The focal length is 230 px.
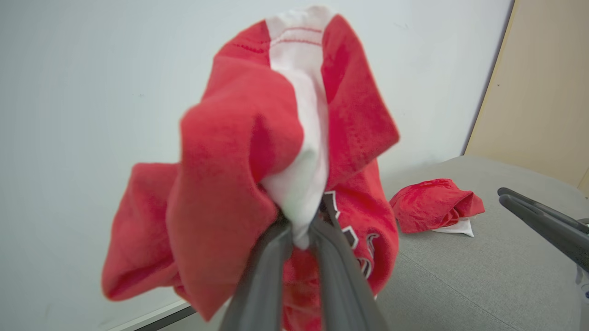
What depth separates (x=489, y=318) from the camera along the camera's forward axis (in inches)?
14.34

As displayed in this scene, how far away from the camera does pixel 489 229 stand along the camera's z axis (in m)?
0.52

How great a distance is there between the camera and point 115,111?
391 mm

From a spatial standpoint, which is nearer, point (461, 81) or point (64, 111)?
point (64, 111)

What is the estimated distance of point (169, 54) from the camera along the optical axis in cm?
40.9

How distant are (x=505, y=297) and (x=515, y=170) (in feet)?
2.31

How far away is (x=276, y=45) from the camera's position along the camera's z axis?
10.0 cm

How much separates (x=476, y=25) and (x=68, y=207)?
1637 mm

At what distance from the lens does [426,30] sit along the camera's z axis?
2.674ft

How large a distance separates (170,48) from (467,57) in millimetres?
1329

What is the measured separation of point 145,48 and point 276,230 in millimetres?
465

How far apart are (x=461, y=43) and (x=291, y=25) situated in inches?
51.62

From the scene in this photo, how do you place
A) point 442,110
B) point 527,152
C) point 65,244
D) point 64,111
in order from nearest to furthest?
point 64,111 < point 65,244 < point 442,110 < point 527,152

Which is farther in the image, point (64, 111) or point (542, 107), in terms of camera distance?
point (542, 107)

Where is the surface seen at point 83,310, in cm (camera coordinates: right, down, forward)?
(-46.9, 30.2, 47.1)

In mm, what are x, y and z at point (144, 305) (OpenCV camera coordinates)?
(-383, 333, 555)

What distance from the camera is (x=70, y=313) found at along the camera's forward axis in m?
0.46

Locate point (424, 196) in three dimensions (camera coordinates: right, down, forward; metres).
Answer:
(0.295, 0.048, 0.504)

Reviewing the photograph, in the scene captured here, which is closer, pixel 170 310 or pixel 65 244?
pixel 65 244

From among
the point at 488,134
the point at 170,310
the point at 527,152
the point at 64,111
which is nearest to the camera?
the point at 64,111

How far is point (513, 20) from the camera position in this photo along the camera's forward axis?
3.873 feet

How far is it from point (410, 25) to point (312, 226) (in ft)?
3.10

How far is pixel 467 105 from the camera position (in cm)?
128.7
